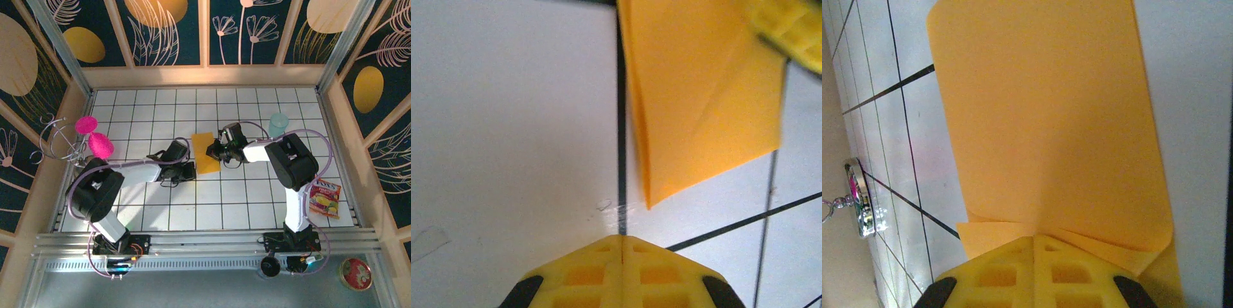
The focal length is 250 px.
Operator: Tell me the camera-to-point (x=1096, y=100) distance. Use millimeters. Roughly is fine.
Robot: 67
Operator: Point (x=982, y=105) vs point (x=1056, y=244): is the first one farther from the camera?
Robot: yes
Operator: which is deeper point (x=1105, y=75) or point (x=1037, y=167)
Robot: point (x=1037, y=167)
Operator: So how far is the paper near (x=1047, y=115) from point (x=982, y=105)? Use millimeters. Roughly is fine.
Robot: 37
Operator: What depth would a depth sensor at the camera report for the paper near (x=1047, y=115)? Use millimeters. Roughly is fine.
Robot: 82
